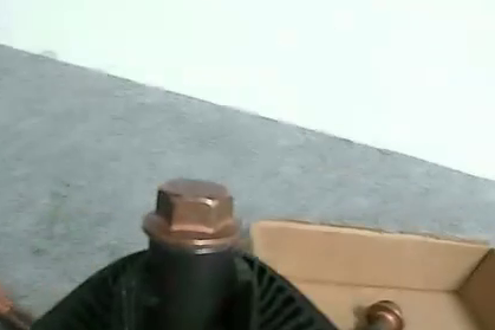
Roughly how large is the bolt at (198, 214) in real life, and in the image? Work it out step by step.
Real size ≈ 1.7 cm
Opposite edges: (155, 209), (234, 219)
Size in the image = √((234 - 155)² + (219 - 209)²) = 80 px
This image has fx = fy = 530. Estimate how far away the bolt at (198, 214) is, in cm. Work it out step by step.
Depth = focal length · real size / size in the image = 530 · 1.7 / 80 = 11.3 cm
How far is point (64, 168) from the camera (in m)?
0.344
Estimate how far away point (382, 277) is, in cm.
31.2
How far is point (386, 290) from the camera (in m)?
0.315
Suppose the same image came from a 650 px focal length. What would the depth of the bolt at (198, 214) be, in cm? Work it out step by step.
Depth = focal length · real size / size in the image = 650 · 1.7 / 80 = 13.8 cm
